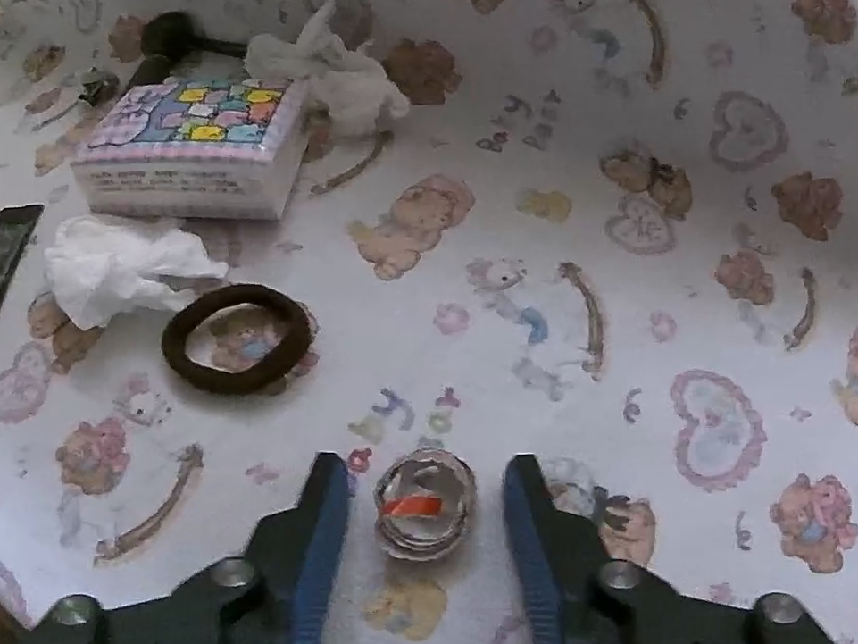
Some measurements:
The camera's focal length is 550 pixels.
Question: If someone slid the white tissue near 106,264 over to the small foil wrapper, would it travel up or down in the frame?
Answer: down

Question: Which side of the image would the small foil wrapper move toward on its way to the patterned box near 176,147, the left or the right?
Answer: left

Question: To bring the white tissue to the small foil wrapper, should the robot move it toward the left or the right side of the image?
Answer: right

Question: Is the width of the small foil wrapper greater than 0.9 cm? True or false?
Answer: True.

Question: Which vertical direction in the frame gets the small foil wrapper over to the patterned box near 176,147?
Answer: up

